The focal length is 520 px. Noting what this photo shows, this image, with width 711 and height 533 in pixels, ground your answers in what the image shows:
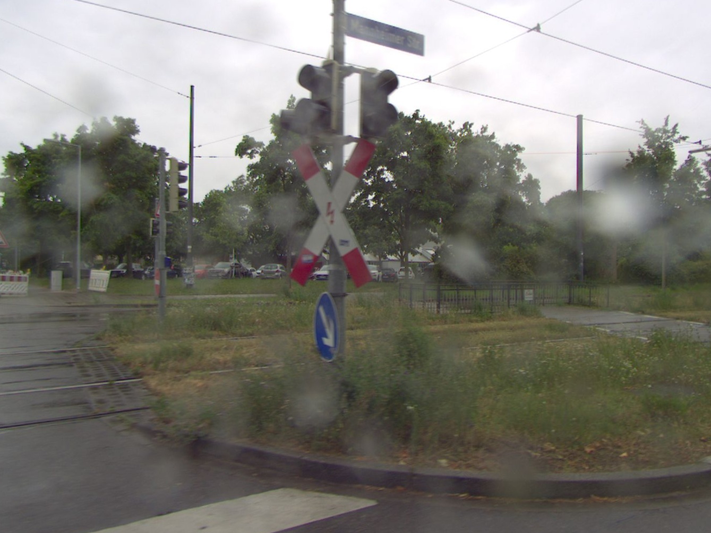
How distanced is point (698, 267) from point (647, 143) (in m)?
23.8

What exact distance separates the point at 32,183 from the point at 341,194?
34369 mm

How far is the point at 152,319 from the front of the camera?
10682 millimetres

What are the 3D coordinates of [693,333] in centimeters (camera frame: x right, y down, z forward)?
(532, 102, 863)

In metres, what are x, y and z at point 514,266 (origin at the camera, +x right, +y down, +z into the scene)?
(10.10, -0.04, 34.24)

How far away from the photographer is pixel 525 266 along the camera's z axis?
114ft

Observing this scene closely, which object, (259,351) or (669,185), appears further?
(669,185)

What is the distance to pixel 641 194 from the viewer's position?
23.0 meters

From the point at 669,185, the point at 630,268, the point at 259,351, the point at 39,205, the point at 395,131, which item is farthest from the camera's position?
the point at 630,268

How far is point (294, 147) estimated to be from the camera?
466 cm

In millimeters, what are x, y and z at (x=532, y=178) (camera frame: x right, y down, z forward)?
(10497, -5054, 31894)

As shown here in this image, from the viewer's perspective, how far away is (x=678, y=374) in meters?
6.98

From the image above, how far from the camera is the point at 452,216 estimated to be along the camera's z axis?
3147 cm

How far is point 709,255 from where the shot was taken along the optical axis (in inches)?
1827

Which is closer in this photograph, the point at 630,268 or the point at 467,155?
the point at 467,155

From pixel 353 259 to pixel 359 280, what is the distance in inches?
7.2

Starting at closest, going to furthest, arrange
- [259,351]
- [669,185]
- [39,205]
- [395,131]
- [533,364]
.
[395,131]
[533,364]
[259,351]
[669,185]
[39,205]

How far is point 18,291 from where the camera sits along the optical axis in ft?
77.6

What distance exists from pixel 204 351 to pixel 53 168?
2936 centimetres

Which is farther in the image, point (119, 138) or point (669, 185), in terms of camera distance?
point (119, 138)

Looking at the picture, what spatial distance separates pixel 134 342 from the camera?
8.74m

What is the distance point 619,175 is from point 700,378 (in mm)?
20066

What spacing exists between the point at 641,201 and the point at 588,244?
16.0 meters
